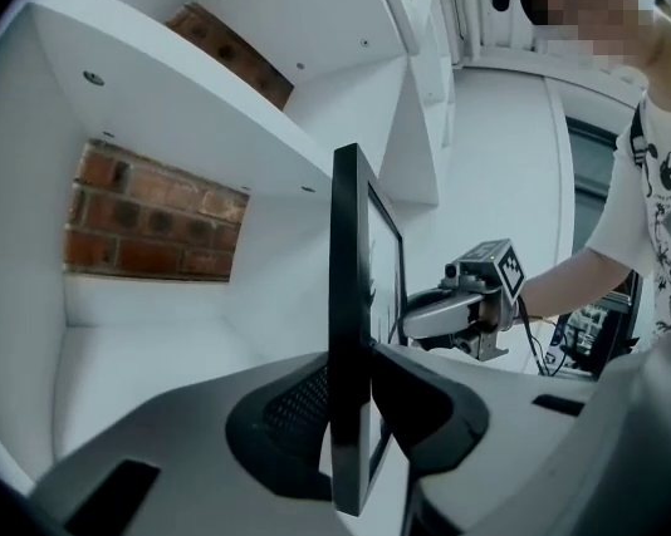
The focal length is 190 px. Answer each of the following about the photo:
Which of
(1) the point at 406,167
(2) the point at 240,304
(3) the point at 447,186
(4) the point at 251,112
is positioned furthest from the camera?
(3) the point at 447,186

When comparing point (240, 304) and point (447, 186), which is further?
point (447, 186)

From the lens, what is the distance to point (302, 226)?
23.6cm

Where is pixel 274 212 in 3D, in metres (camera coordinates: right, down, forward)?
(-0.091, -0.080, 0.271)

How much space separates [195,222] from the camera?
1.065 feet

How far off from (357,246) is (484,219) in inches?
34.40

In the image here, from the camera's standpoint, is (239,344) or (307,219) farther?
(239,344)

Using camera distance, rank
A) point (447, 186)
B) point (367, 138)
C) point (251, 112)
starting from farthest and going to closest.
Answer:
point (447, 186) → point (367, 138) → point (251, 112)

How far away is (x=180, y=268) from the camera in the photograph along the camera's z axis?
31.9cm

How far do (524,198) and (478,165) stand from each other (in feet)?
0.884

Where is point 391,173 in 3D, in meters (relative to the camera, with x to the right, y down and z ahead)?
(0.189, -0.326, 0.590)

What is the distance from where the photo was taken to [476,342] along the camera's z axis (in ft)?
0.614

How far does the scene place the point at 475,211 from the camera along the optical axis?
2.246 feet

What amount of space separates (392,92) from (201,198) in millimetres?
372

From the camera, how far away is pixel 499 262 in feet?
0.565

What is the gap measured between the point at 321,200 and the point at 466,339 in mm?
245

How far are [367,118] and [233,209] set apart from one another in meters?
0.328

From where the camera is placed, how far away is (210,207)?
34.1 cm

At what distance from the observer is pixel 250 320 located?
0.953ft

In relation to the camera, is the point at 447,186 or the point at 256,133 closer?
the point at 256,133

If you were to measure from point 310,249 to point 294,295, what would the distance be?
0.063m

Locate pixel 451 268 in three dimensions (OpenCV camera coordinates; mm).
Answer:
(159, 2, 234)

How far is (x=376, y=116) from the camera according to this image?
18.6cm
